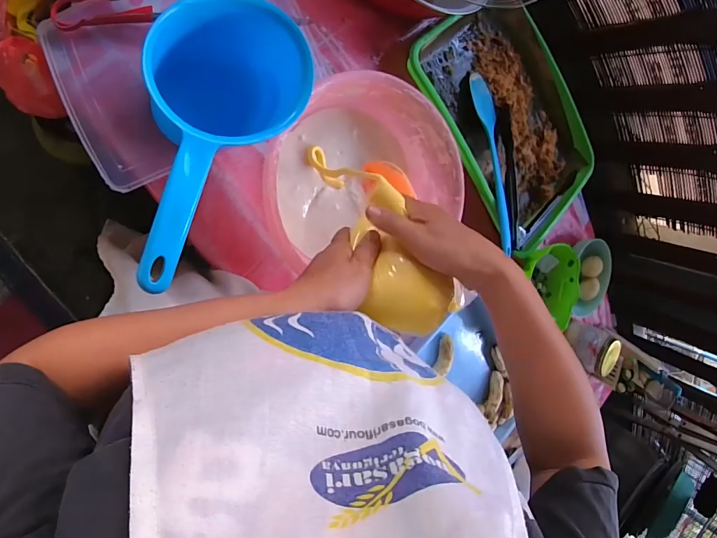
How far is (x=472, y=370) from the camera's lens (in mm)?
647

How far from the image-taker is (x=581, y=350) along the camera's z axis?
0.71m

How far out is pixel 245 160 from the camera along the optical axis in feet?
1.45

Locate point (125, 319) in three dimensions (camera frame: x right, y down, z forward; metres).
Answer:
(-0.160, 0.037, 0.265)

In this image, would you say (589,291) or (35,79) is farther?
(589,291)

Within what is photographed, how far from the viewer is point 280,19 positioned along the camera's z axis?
0.32 m

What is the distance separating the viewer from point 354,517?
0.16 meters

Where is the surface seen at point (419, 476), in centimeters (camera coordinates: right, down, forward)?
(3.0, 8.7, 16.7)

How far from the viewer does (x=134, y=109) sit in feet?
1.22

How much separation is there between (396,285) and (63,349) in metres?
0.26

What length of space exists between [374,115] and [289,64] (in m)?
0.16

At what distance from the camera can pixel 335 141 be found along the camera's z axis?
1.587 feet

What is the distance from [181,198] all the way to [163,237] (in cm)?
3.1

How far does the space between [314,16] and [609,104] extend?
119.0 centimetres

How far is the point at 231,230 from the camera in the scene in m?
0.44

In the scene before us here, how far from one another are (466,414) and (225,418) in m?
0.14

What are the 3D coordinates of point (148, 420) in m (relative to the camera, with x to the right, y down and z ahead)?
(-0.087, 0.068, 0.162)

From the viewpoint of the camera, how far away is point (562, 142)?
677mm

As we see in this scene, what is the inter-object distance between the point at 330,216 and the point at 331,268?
181 mm
